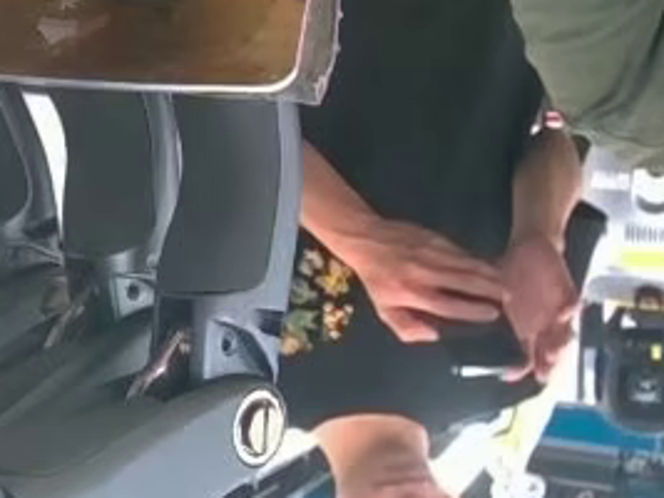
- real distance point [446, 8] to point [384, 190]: 0.21 m
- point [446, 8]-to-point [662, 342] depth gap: 0.84 m
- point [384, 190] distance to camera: 1.21 m
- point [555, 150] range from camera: 1.29 m
